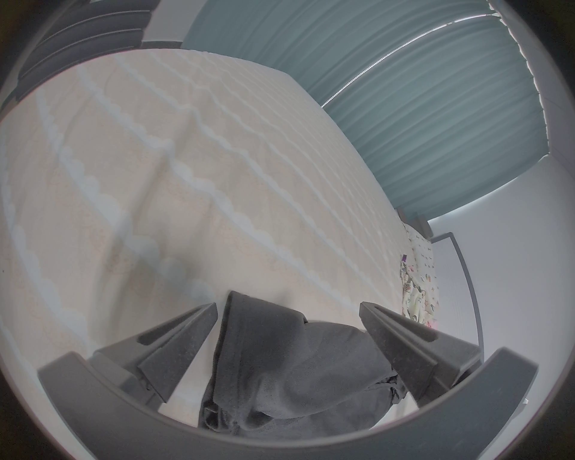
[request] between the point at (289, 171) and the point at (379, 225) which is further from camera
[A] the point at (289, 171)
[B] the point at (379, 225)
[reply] B
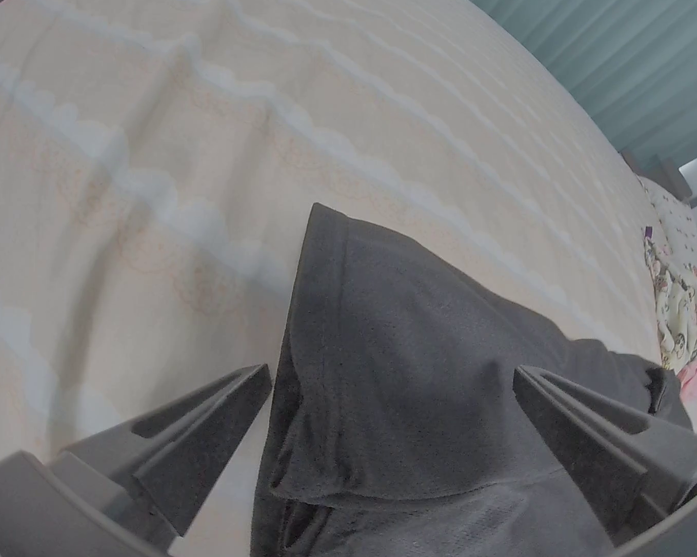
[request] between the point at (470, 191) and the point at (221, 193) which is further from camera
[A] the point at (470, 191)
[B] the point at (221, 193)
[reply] A
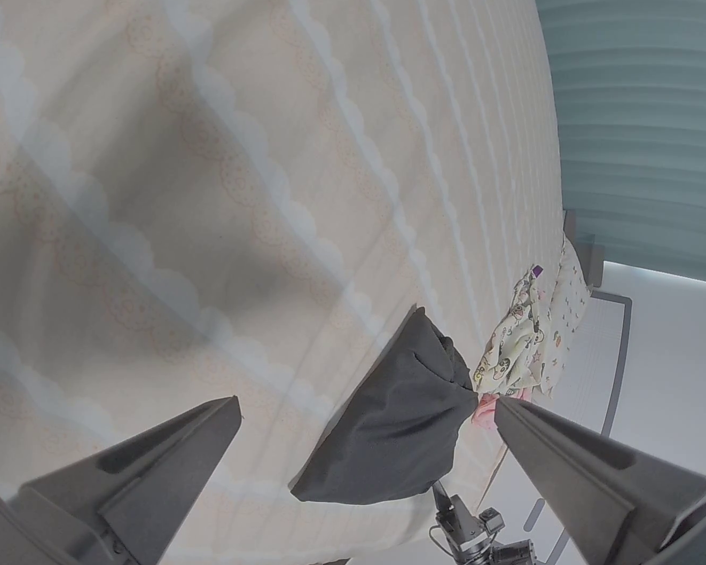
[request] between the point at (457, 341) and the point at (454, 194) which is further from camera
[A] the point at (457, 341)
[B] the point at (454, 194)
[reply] A
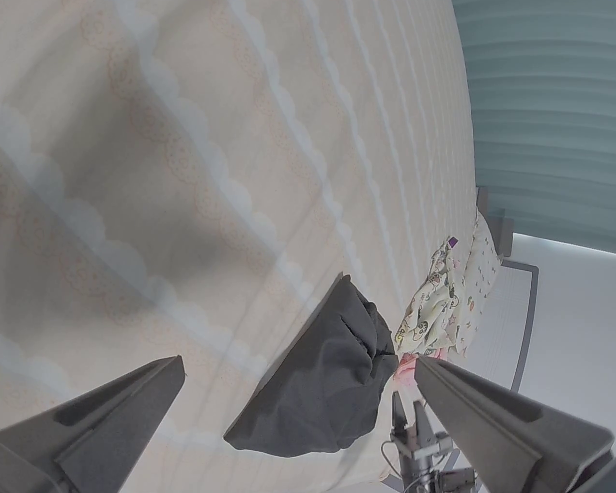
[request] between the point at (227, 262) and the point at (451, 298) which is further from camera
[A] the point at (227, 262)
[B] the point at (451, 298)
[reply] B
